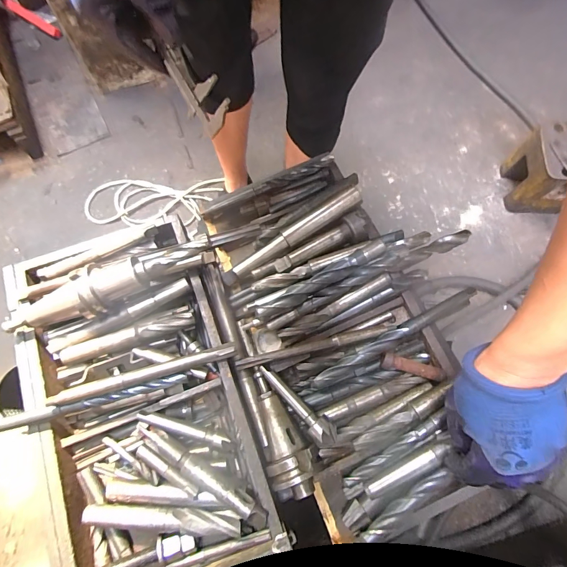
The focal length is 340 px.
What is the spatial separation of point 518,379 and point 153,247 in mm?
425

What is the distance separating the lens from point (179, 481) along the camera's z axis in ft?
1.227

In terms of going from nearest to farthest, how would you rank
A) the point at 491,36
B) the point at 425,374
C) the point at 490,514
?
1. the point at 425,374
2. the point at 490,514
3. the point at 491,36

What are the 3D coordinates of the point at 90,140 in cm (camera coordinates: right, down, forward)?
(-57.5, -42.5, 102.7)

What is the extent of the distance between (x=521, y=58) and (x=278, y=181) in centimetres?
123.3

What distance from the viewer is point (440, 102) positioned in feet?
3.579

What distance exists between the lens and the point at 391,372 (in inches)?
17.17

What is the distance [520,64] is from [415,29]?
1.231 feet

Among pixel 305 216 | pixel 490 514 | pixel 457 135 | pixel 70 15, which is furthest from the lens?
pixel 457 135

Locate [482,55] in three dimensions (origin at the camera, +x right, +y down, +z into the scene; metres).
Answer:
(0.669, -0.767, 1.157)

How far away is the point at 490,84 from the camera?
1115 millimetres

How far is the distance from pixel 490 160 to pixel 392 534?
1.039 meters

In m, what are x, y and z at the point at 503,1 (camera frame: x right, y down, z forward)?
(0.801, -1.025, 1.253)

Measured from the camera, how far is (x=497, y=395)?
0.909 feet

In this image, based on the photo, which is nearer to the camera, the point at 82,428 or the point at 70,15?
the point at 82,428

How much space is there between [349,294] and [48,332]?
1.217ft

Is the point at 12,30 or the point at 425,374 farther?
the point at 12,30

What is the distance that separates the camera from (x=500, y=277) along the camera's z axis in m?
0.918

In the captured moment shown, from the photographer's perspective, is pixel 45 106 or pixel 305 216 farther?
pixel 45 106

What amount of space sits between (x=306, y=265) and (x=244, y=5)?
440 millimetres

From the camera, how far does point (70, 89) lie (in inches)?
42.47

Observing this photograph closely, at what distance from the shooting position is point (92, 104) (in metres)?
1.068

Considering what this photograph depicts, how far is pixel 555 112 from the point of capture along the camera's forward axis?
1075mm
